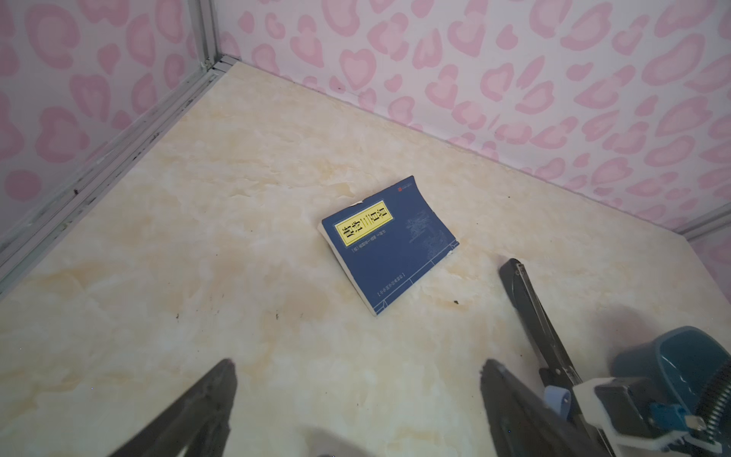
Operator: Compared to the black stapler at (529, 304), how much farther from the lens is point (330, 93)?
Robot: 20.2 centimeters.
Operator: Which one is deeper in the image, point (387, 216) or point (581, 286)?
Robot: Point (581, 286).
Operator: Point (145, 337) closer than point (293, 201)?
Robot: Yes.
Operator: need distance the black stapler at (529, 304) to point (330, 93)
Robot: 51.9 centimeters.
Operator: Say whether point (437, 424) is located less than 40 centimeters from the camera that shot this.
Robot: Yes.
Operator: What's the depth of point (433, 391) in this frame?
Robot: 28.5 centimeters.
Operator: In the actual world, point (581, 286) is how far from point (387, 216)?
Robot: 36.6 centimeters.
